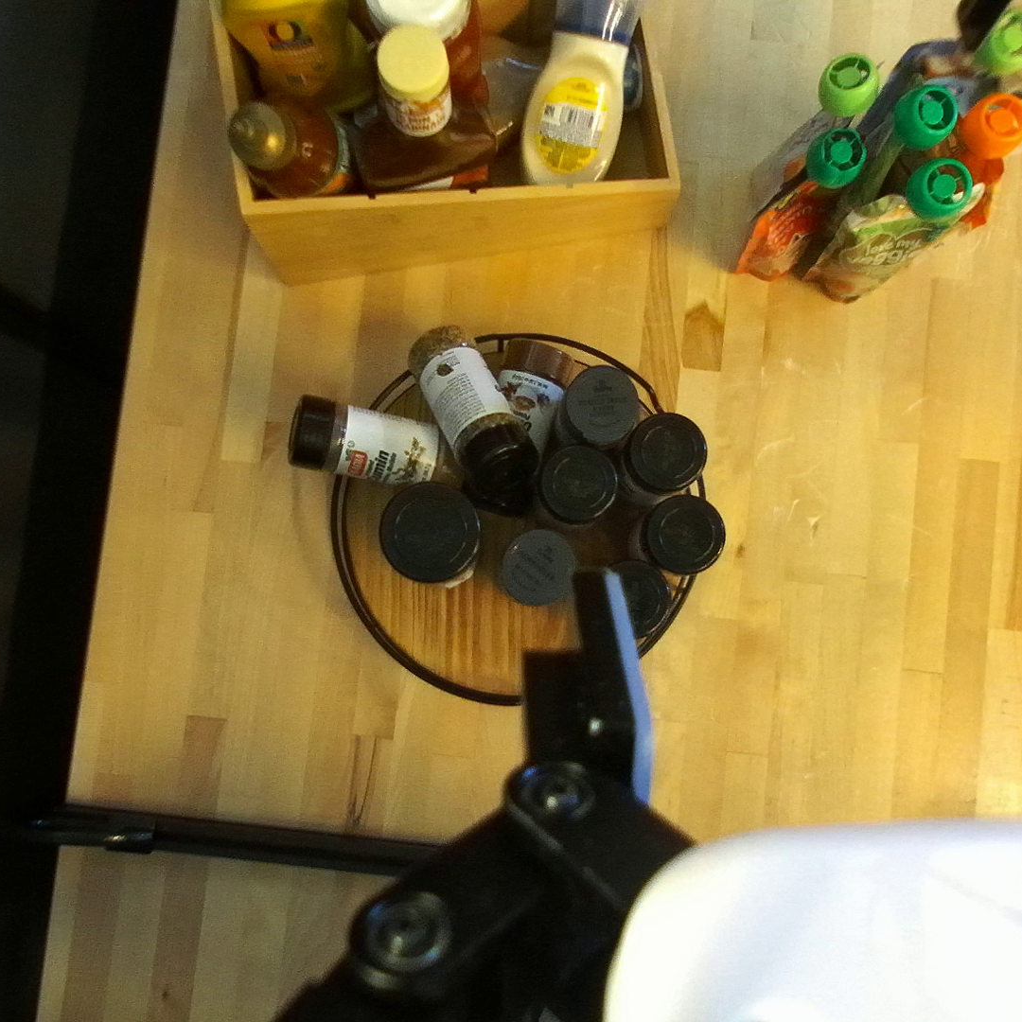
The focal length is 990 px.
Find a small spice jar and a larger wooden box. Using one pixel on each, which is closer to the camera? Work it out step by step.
Small spice jar: at (425, 526), depth ≈ 53.1 cm
Larger wooden box: at (336, 236), depth ≈ 62.4 cm
Compare the depths: 53.1 < 62.4
Closer to the camera: small spice jar
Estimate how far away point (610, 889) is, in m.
0.093
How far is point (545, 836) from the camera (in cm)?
9.9
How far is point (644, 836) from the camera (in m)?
0.098
